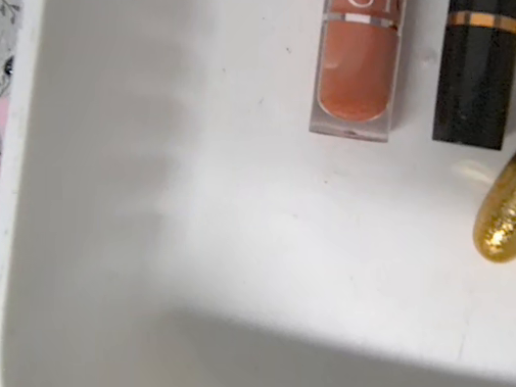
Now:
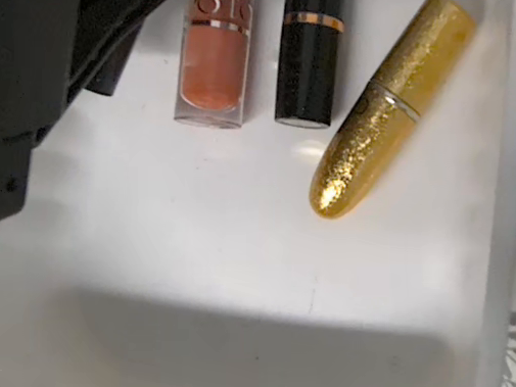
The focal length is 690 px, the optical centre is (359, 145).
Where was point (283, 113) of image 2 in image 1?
[445, 134]
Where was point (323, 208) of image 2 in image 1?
[491, 251]
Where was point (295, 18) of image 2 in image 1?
[467, 19]
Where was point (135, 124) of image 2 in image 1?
[251, 124]
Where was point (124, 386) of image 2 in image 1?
out of view
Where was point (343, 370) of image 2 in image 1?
out of view
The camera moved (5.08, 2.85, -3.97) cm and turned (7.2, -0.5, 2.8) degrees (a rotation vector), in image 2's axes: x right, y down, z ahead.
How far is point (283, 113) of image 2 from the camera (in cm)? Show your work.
Match in image 1: (445, 134)
Lens distortion: small
Corrected for the turn = (445, 134) rotated by (-7.2, 0.5, -2.8) degrees = (453, 217)
Shift in x = 453 - 283 = 170 px
Pixels from centre = 453 - 359 = 94 px
Depth = (focal length * move right - pixels from centre * move ahead) / shift = (690 * 5.08 - 94 * (-3.97)) / 170 = (3505.2 - (-373.18)) / 170 = 3878.38 / 170 = 22.8 cm
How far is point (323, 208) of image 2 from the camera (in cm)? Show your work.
Match in image 1: (491, 251)
Lens distortion: small, but non-square pixels can throw off triangulation
Estimated depth ≈ 21.9 cm
